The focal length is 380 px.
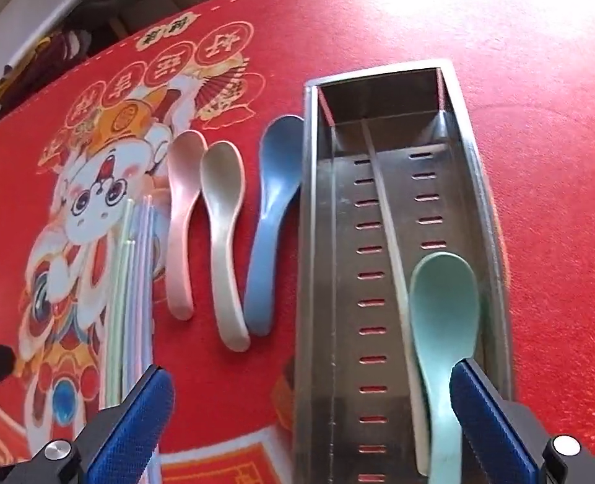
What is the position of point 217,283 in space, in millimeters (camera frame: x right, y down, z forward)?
(-48, 24, 224)

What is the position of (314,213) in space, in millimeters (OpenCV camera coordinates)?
(9, -15, 198)

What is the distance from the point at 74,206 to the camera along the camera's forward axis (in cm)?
34.7

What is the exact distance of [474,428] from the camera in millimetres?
91

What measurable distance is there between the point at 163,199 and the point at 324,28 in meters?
0.224

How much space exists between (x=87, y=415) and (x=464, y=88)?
0.375 m

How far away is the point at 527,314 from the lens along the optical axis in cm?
17.6

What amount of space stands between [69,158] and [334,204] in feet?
1.124

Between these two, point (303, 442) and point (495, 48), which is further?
point (495, 48)

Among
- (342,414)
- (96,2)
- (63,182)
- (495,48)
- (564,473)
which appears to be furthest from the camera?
(96,2)

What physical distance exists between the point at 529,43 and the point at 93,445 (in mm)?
377

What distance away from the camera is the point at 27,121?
1.704 ft

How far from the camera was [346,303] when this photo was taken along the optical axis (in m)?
0.210

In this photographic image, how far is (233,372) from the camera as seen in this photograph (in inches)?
8.53

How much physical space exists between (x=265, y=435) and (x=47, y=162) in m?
0.438

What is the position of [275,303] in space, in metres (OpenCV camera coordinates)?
(-0.013, 0.037, 0.227)

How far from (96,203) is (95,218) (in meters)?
0.018

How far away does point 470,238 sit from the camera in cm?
20.2

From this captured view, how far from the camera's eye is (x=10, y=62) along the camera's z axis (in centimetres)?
59.3

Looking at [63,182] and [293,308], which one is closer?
[293,308]

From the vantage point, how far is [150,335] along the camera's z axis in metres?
0.243

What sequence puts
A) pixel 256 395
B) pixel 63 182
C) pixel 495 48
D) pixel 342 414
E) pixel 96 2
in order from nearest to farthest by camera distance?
pixel 342 414
pixel 256 395
pixel 495 48
pixel 63 182
pixel 96 2

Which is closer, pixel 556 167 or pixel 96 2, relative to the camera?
pixel 556 167
